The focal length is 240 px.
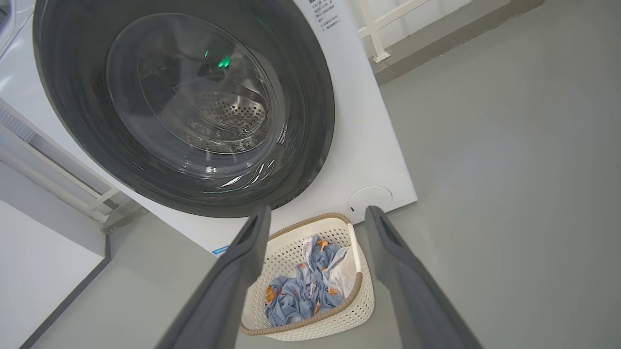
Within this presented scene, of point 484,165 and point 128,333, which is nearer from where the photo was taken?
point 484,165

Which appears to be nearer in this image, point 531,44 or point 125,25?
point 125,25

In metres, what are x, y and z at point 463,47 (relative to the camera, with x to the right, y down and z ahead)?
(0.642, -0.525, 0.995)

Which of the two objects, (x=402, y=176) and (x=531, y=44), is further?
(x=531, y=44)

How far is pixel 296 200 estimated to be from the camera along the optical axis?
0.547 metres

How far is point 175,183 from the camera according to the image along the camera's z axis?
1.589 feet

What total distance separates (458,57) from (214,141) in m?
0.997

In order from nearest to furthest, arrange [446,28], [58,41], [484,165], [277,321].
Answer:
1. [58,41]
2. [277,321]
3. [484,165]
4. [446,28]

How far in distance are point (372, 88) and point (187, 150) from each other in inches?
14.93

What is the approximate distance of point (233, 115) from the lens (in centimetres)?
46.3

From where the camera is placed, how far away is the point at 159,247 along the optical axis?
43.21 inches

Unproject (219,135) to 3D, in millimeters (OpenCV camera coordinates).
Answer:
(-183, -74, 485)

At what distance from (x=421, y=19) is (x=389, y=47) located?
186mm

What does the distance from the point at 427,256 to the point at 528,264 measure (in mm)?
159

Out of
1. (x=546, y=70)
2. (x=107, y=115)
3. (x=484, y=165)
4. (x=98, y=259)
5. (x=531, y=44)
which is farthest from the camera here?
(x=98, y=259)

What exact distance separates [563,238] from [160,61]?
72.5 centimetres

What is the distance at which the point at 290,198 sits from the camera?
1.594 feet

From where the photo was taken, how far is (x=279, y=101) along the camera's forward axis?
1.376ft

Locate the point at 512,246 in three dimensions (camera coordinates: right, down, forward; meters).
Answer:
(0.357, 0.133, 0.415)

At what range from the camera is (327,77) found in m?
0.334

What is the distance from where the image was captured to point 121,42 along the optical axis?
0.341 m

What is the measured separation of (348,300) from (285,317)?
0.190 m

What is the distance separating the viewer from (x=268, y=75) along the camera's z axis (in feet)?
1.264
